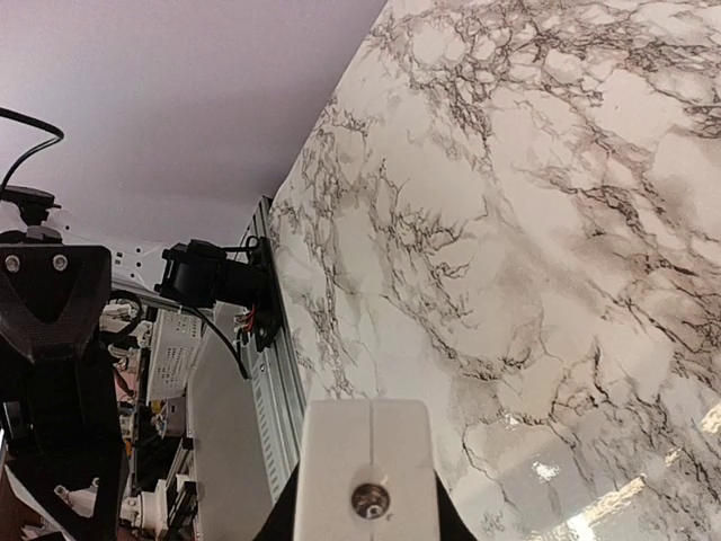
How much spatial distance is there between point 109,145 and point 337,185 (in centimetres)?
43.1

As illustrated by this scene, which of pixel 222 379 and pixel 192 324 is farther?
pixel 192 324

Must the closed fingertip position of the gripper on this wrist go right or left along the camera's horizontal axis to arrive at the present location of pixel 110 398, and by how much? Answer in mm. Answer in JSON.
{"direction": "left", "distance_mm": 122}

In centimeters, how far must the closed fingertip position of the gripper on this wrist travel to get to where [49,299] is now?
13.1

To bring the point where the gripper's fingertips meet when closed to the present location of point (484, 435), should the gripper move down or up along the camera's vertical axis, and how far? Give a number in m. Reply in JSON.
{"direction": "down", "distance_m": 0.046}

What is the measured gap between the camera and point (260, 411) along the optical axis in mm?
472

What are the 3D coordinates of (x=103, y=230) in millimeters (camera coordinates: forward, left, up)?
(660, 493, 74)

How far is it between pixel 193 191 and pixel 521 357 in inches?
24.95

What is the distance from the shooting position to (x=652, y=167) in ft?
0.50

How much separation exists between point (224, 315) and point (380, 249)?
49.3cm

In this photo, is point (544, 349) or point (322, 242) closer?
point (544, 349)

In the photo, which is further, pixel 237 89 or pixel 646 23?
pixel 237 89

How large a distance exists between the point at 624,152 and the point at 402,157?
211mm

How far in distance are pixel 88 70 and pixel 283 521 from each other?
67.5cm

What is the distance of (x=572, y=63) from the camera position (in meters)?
0.20

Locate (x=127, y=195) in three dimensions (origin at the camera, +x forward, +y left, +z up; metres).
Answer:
(0.632, 0.416, 0.134)

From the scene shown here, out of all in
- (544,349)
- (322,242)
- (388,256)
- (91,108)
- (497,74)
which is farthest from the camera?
(91,108)

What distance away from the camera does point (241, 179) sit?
0.67 m

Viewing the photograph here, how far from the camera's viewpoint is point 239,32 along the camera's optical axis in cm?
50.1

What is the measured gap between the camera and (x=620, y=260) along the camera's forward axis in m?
0.16

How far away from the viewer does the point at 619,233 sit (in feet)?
0.54

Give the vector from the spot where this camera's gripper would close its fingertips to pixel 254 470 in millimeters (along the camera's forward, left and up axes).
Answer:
(357, 130, -214)

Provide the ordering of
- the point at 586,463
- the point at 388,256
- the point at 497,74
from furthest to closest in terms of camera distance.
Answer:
the point at 388,256 → the point at 497,74 → the point at 586,463

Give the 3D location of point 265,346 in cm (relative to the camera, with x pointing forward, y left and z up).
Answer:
(50.3, 11.5, -10.5)

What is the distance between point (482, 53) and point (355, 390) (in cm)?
30.7

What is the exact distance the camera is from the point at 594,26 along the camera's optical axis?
0.620ft

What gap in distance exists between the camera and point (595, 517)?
0.13 metres
